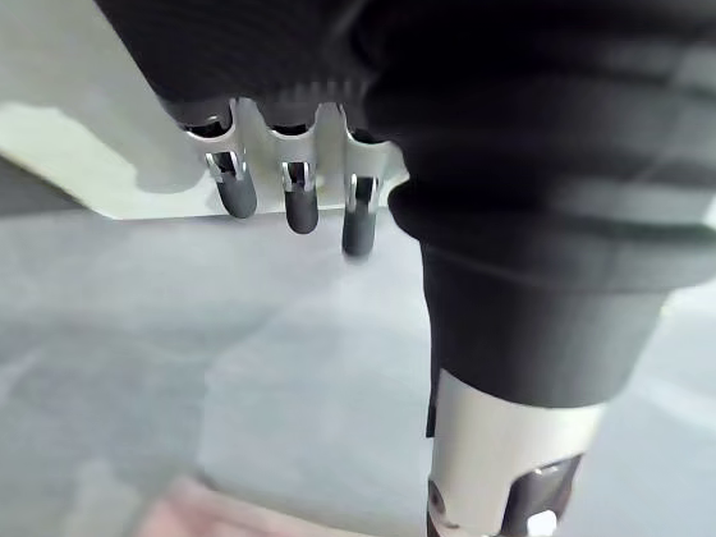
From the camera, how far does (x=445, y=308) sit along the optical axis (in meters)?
0.062

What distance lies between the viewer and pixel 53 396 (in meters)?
0.212

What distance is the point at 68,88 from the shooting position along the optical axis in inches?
4.80

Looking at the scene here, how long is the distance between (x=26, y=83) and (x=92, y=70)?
2.6 centimetres

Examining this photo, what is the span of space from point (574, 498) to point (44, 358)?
268 millimetres

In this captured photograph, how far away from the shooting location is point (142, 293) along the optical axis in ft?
0.697

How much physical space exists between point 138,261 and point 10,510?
0.464ft

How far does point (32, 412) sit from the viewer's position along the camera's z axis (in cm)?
21.3

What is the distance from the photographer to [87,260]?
0.749 feet

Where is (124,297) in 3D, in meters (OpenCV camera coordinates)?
(-0.125, 0.016, 0.215)

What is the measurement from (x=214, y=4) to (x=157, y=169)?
123 millimetres

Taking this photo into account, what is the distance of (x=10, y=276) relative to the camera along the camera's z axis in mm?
241

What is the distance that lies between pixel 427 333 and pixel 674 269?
0.124 metres

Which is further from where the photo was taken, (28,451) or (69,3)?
(28,451)

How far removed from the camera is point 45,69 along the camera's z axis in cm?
11.4

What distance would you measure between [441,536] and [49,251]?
264mm

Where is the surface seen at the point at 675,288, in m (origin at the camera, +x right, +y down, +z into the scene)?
(0.044, 0.003, 0.051)

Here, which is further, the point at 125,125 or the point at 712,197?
the point at 125,125

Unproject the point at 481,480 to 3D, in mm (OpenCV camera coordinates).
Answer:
(22, 38, 66)

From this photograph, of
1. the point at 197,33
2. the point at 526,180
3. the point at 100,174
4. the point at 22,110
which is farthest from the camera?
the point at 100,174

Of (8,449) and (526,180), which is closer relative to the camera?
(526,180)

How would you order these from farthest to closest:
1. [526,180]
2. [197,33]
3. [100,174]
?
[100,174] > [197,33] > [526,180]

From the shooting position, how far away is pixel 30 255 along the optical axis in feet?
0.790
